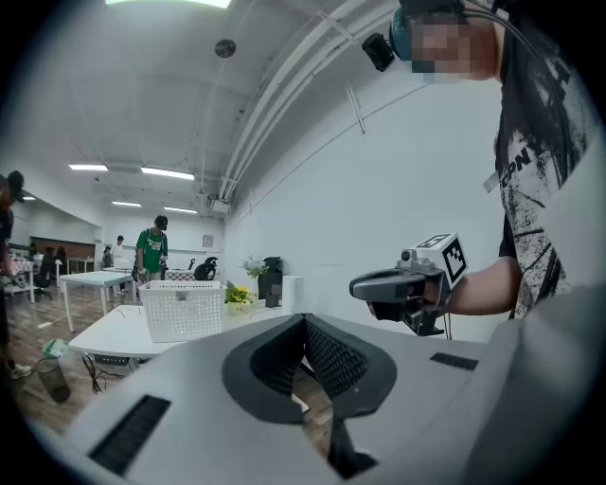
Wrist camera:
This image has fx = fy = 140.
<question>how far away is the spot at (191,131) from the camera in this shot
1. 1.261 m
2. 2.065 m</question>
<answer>2</answer>
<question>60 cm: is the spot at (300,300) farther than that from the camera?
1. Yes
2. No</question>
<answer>1</answer>
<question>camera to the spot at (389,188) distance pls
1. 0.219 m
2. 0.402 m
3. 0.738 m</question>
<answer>3</answer>
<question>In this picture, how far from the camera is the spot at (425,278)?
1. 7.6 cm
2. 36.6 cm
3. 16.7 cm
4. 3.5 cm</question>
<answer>3</answer>
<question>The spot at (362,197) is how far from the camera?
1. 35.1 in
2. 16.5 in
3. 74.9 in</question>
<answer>1</answer>
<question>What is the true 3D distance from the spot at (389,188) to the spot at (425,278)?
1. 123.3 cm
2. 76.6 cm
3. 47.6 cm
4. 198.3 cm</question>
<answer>2</answer>
